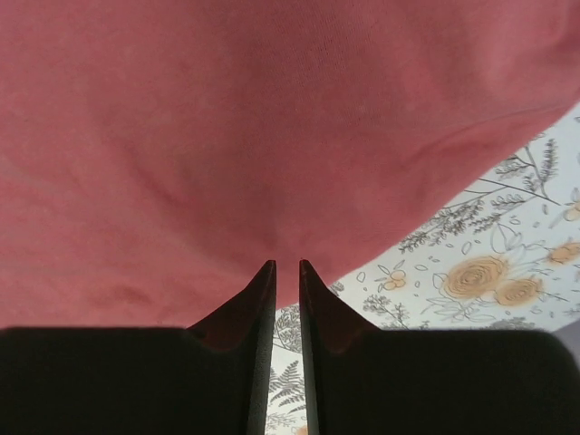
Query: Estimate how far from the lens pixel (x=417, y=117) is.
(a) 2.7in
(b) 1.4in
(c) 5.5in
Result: c
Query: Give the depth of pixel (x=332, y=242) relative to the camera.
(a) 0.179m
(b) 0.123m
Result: a
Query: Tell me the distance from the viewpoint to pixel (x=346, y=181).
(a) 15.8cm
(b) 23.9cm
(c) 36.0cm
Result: a
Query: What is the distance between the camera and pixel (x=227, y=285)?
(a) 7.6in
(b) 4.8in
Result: a
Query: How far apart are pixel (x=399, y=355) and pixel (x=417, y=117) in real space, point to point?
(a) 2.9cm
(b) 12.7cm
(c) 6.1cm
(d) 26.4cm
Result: b
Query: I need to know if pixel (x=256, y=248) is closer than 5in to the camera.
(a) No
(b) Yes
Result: a
